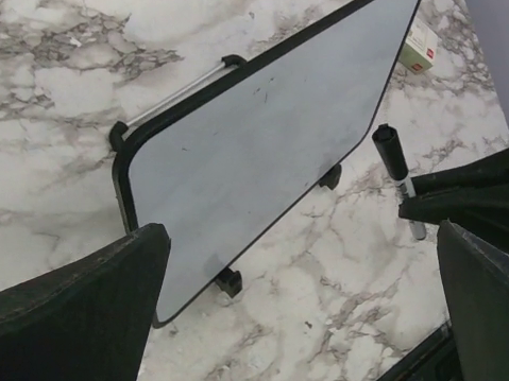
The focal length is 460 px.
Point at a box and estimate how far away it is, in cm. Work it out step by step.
Location: (420, 46)
Endpoints: (411, 71), (429, 28)
Span in the image = √((429 - 411)² + (71 - 28)²) = 47 px
True span ≈ 6.4 cm
Distance from the camera = focal length · true span / span in the image = 460 · 6.4 / 47 = 62.6 cm
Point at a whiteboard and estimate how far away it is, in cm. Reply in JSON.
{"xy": [226, 158], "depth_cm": 27.2}
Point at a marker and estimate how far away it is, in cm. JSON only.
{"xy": [386, 139], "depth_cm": 22.6}
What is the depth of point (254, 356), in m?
0.414
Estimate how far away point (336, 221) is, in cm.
50.6
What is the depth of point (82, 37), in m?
0.377
